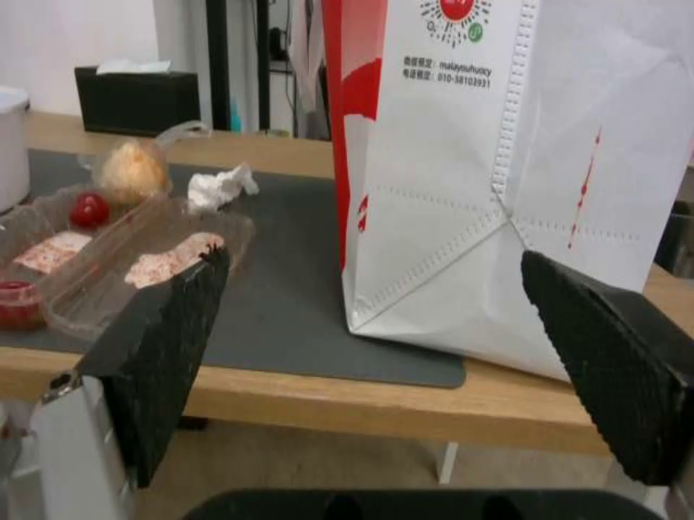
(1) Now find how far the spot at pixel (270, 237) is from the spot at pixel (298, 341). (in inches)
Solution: About 6.5 in
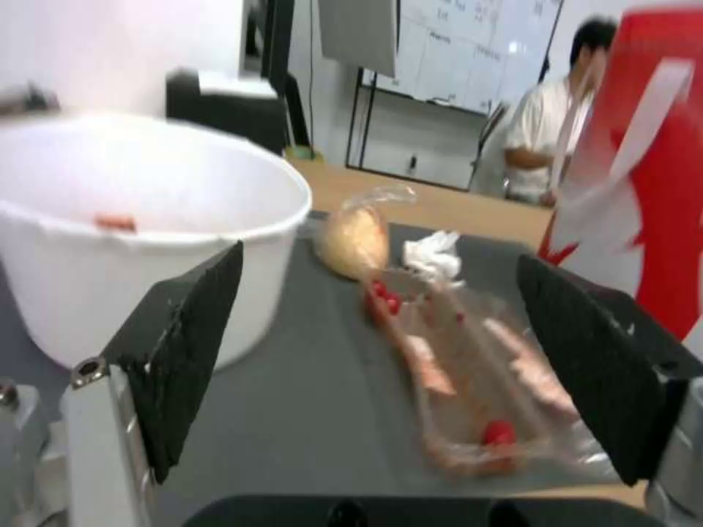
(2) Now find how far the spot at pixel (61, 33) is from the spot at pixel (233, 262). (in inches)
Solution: About 31.2 in
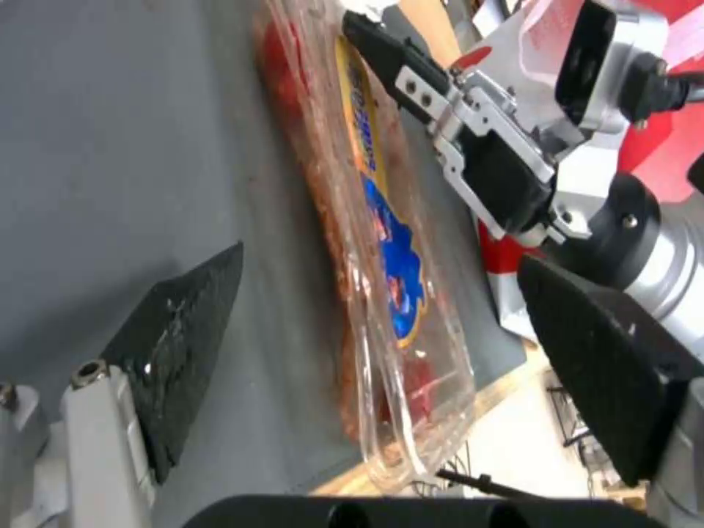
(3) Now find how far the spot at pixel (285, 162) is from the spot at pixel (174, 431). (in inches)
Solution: About 5.4 in
